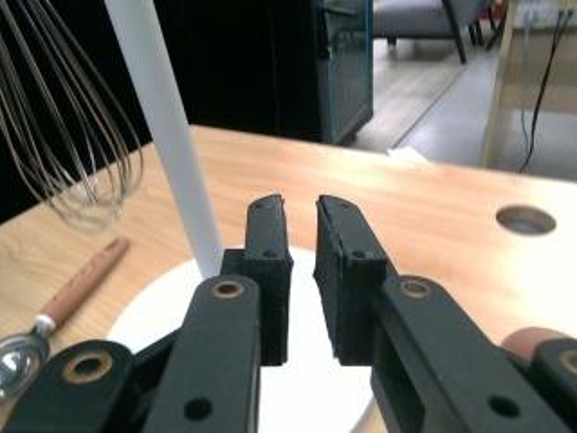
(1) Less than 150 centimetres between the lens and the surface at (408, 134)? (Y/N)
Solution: N
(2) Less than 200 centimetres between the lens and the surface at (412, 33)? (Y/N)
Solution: N
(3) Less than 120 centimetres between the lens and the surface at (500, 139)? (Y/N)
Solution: N
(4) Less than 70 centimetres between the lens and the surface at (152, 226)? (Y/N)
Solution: Y
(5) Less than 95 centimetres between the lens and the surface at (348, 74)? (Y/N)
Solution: N
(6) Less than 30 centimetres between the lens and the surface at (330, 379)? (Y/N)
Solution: Y
